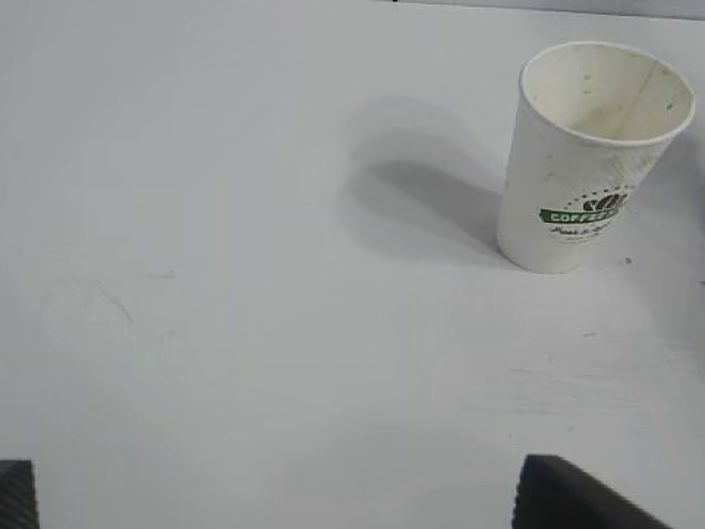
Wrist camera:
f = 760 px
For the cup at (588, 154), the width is 7.9 centimeters.
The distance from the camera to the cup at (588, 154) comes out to 38.6 centimeters.
